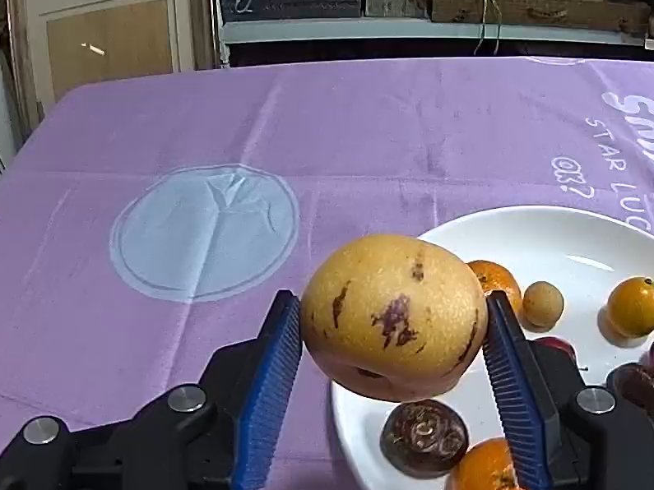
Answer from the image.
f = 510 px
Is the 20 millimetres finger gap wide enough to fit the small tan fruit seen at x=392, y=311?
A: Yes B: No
B
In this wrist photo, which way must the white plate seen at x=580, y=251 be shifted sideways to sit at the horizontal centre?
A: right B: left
B
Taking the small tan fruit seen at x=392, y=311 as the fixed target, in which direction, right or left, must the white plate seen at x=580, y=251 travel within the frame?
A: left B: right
A
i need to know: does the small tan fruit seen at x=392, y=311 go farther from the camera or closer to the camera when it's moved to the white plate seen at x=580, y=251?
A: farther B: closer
A
